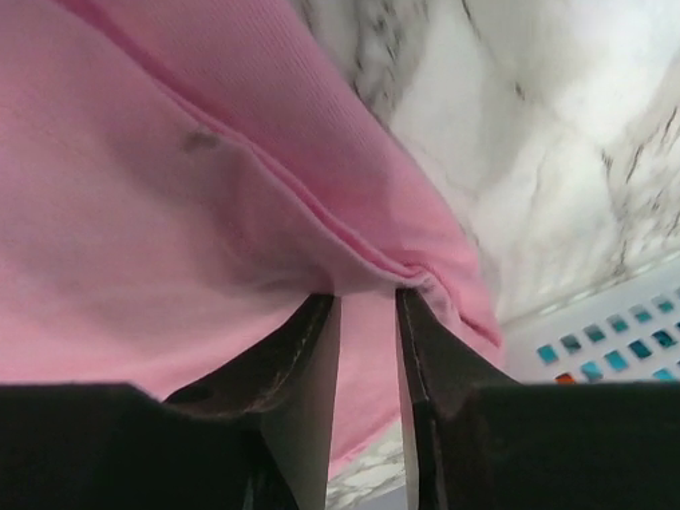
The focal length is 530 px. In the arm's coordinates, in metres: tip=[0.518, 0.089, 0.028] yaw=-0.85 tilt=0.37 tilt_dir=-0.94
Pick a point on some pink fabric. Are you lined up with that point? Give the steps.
Pink fabric: at (172, 170)
Where the gripper would land: (363, 279)
Offset right in the image: about -0.034 m
Offset up in the image: about 0.055 m
Image right, in the arm's axes = (cos(yaw), sin(yaw)) = (cos(-0.85), sin(-0.85)) = (0.660, -0.751)
Image up, in the arm's axes = (-sin(yaw), cos(yaw)) = (0.751, 0.660)
Move = offset right * image right + offset up * image up = -0.034 * (0.660, -0.751) + 0.055 * (0.751, 0.660) = (0.019, 0.062) m
Goal = tip + move = (0.518, 0.089) + (0.019, 0.062) = (0.537, 0.151) m
Distance to move = sqrt(0.019^2 + 0.062^2) = 0.065 m
Lined up (within 0.02 m)? 0.065 >= 0.02, so no
